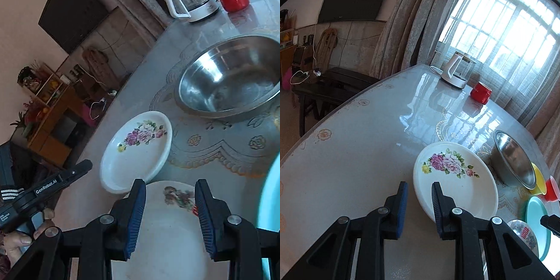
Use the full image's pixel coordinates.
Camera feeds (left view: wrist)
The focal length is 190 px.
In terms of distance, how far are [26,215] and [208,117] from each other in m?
0.26

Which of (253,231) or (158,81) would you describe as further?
(158,81)

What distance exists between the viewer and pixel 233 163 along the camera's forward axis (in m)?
0.19

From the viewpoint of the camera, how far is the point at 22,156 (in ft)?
8.19

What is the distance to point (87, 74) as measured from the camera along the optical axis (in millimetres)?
2121

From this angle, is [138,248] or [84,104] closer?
[138,248]

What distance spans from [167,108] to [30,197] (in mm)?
276

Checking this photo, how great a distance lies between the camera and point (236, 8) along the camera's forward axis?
0.39m

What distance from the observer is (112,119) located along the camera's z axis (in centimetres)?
49.3

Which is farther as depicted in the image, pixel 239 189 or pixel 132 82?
pixel 132 82

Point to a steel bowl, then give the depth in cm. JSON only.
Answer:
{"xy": [235, 74], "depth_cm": 26.1}

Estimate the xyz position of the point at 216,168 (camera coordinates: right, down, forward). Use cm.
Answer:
(9.0, 3.5, 20.7)

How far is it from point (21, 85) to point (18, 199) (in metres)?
3.07

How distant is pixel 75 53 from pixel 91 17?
707 millimetres

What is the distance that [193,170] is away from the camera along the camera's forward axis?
229 millimetres

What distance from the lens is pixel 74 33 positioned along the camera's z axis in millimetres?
1611

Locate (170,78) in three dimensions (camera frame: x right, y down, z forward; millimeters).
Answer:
(68, -143, 412)

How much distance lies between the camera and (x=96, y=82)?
7.118ft

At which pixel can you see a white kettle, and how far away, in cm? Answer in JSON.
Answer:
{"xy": [189, 1], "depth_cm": 48.6}
